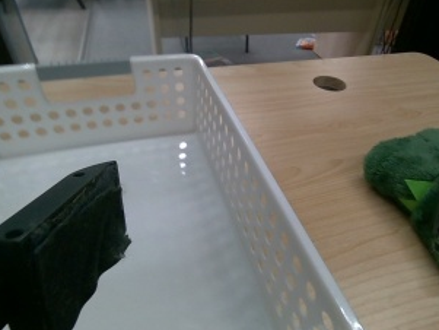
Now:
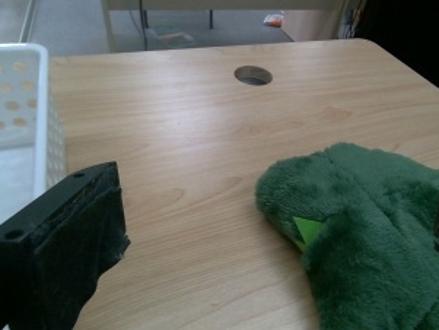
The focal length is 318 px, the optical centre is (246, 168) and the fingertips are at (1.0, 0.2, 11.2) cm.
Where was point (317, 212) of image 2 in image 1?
[425, 174]
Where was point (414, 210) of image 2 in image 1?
out of view
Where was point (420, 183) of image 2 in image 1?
out of view
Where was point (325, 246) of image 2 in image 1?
[436, 198]
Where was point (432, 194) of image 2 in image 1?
out of view
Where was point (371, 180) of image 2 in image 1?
out of view
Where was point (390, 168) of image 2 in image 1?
out of view
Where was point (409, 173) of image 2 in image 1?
out of view
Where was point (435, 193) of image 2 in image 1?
out of view
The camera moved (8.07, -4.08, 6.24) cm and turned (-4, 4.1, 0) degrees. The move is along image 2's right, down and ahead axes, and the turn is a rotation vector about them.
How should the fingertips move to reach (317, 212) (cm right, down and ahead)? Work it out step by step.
Same point in image 1: (425, 174)
Lens distortion: small
Corrected for the turn = (425, 174) rotated by (4, -4.1, 0) degrees = (396, 152)
Shift in x = 396 - 317 = 79 px
Pixels from centre = 396 - 246 = 150 px
Depth = (focal length * move right - pixels from centre * move ahead) / shift = (318 * 8.07 - 150 * 6.24) / 79 = (2566.26 - 936) / 79 = 1630.26 / 79 = 20.6 cm
Right of the camera = (x - centre x) * depth / focal length = (317 - 246) * 20.6 / 318 = 4.6 cm
Down from the camera = (y - centre y) * depth / focal length = (212 - 168) * 20.6 / 318 = 2.9 cm
Offset = (right, down, depth) - fingertips = (4.6, 2.9, 20.6) - (1.0, 0.2, 11.2) = (3.6, 2.7, 9.4) cm
Between the fingers? no
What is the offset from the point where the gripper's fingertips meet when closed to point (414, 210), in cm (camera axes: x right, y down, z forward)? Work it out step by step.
Same point in image 1: out of view, so can't triangulate
Estimated depth: about 20.0 cm
Right of the camera = (x - centre x) * depth / focal length = (414 - 246) * 20.0 / 318 = 10.6 cm
Down from the camera = (y - centre y) * depth / focal length = (210 - 168) * 20.0 / 318 = 2.6 cm
Offset = (right, down, depth) - fingertips = (10.6, 2.6, 20.0) - (1.0, 0.2, 11.2) = (9.6, 2.4, 8.8) cm
Between the fingers? no
